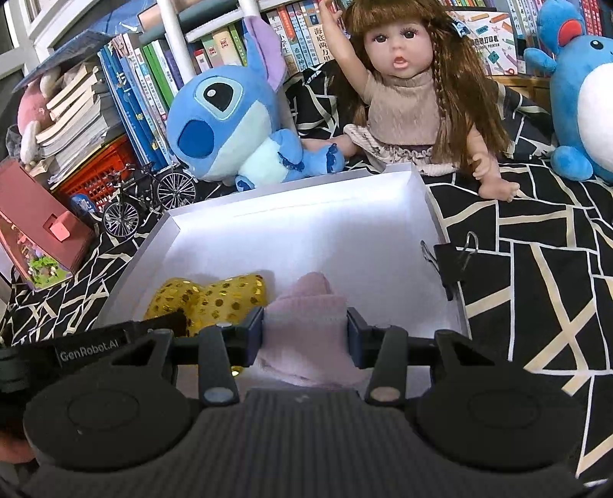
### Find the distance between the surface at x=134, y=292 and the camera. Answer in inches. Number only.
10.4

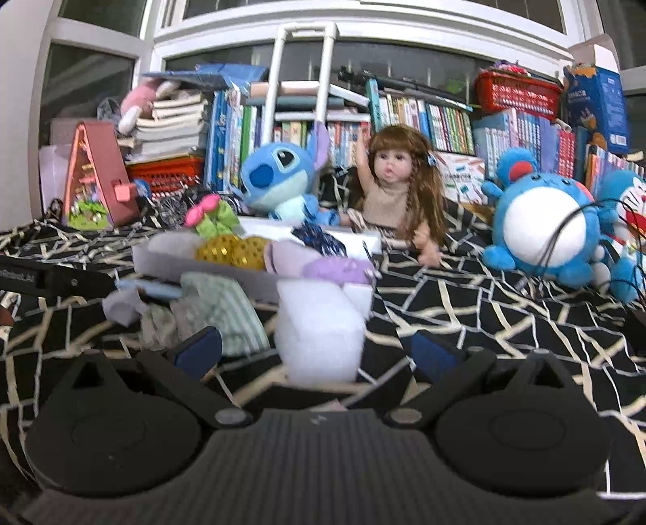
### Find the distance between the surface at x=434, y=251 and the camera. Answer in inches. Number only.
18.2

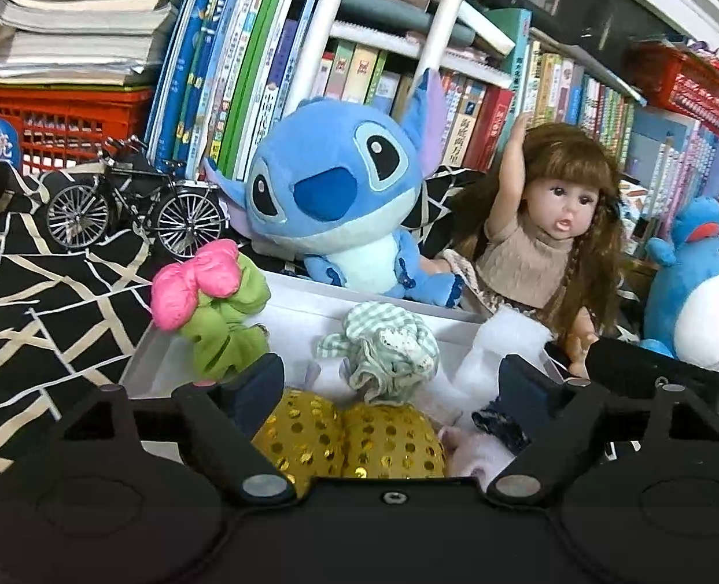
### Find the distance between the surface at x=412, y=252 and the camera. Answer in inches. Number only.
14.4

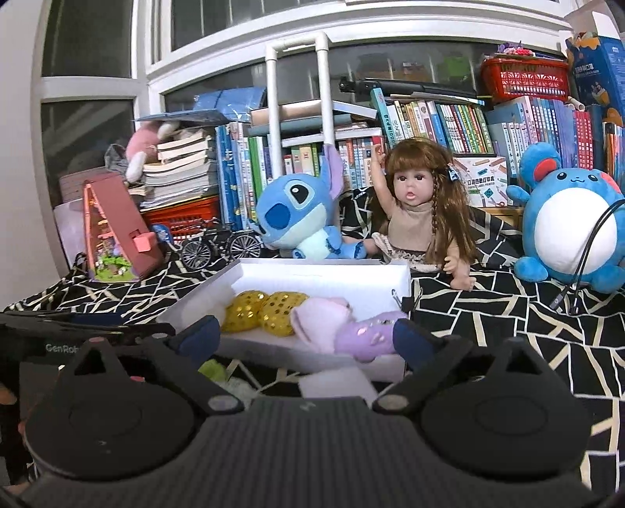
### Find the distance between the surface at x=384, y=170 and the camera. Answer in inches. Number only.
18.0

